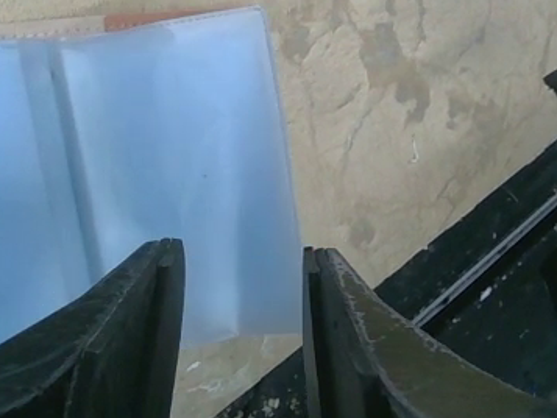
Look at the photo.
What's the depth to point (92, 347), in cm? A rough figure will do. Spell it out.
nine centimetres
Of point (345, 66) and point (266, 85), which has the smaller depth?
point (266, 85)
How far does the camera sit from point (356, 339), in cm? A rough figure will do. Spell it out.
nine centimetres
